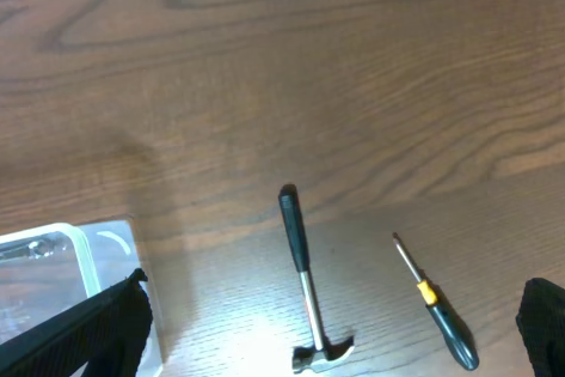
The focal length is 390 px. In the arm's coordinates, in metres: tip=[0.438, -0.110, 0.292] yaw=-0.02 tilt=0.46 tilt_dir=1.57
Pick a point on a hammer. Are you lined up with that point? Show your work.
Hammer: pixel (319, 357)
Where the gripper would land: (334, 211)
Error right in the image ≈ -0.013 m
Error up in the image ≈ -0.148 m
Image right, in the arm's axes = (cos(yaw), sin(yaw)) = (cos(-0.02), sin(-0.02)) = (1.000, -0.020)
Image up, in the arm's axes = (-sin(yaw), cos(yaw)) = (0.020, 1.000)
Move = error right × image right + error up × image up = -0.013 × (1.000, -0.020) + (-0.148) × (0.020, 1.000) = (-0.016, -0.148) m
Target = tip + move = (0.438, -0.110) + (-0.016, -0.148) = (0.422, -0.258) m
Length of the move = √((-0.016)² + (-0.148)²) = 0.149 m
Lined up (within 0.02 m)? 0.149 ≥ 0.02, so no
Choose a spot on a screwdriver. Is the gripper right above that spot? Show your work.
Screwdriver: pixel (460, 347)
Where the gripper would land: (334, 211)
Error right in the image ≈ 0.126 m
Error up in the image ≈ -0.133 m
Image right, in the arm's axes = (cos(yaw), sin(yaw)) = (cos(-0.02), sin(-0.02)) = (1.000, -0.020)
Image up, in the arm's axes = (-sin(yaw), cos(yaw)) = (0.020, 1.000)
Move = error right × image right + error up × image up = 0.126 × (1.000, -0.020) + (-0.133) × (0.020, 1.000) = (0.123, -0.136) m
Target = tip + move = (0.438, -0.110) + (0.123, -0.136) = (0.561, -0.246) m
Length of the move = √(0.123² + (-0.136)²) = 0.183 m
Lined up (within 0.02 m)? 0.183 ≥ 0.02, so no
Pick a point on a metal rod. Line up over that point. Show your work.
Metal rod: pixel (312, 306)
Where the gripper would land: (334, 211)
Error right in the image ≈ -0.021 m
Error up in the image ≈ -0.097 m
Image right, in the arm's axes = (cos(yaw), sin(yaw)) = (cos(-0.02), sin(-0.02)) = (1.000, -0.020)
Image up, in the arm's axes = (-sin(yaw), cos(yaw)) = (0.020, 1.000)
Move = error right × image right + error up × image up = -0.021 × (1.000, -0.020) + (-0.097) × (0.020, 1.000) = (-0.023, -0.097) m
Target = tip + move = (0.438, -0.110) + (-0.023, -0.097) = (0.415, -0.207) m
Length of the move = √((-0.023)² + (-0.097)²) = 0.100 m
Already lined up (within 0.02 m)? 0.100 ≥ 0.02, so no
